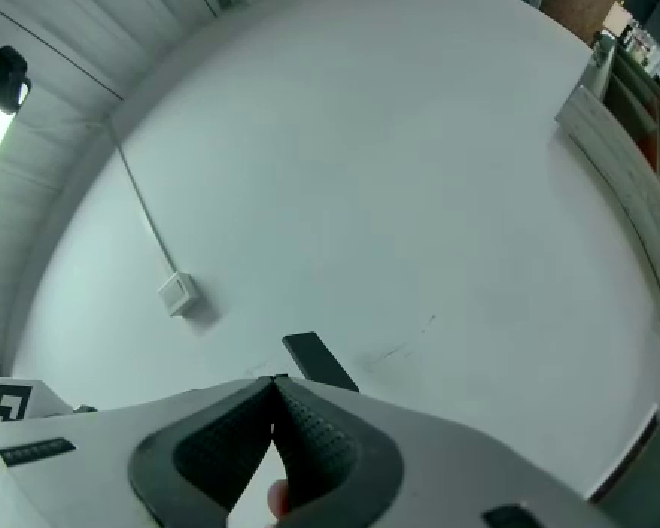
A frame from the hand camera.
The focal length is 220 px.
> Estimate, in the real 3D scene, the distance from the point at (340,252) to the nozzle located at (321,361). Round it.
Roughly 0.23 meters
> If I drew a straight line from the point at (185,315) to the point at (188,287), how long would it be? Round it.
Roughly 0.09 meters
> Is the point at (417,337) nearer to the camera than the point at (161,278), or the other way round?
The point at (417,337)
> Give me the depth of the nozzle located at (321,361). Round it.
Roughly 0.38 meters
> Is the point at (185,315) at less than 1.2 meters from the camera? (Y/N)
Y
> how far between the point at (417,337) and the point at (456,400)
Round it.
Roughly 0.16 meters
> The point at (188,287): how much farther than the point at (456,400)? Round it.
Roughly 0.07 meters
> How far from the camera would you say the point at (340,252) is? Round it.
Roughly 0.49 meters
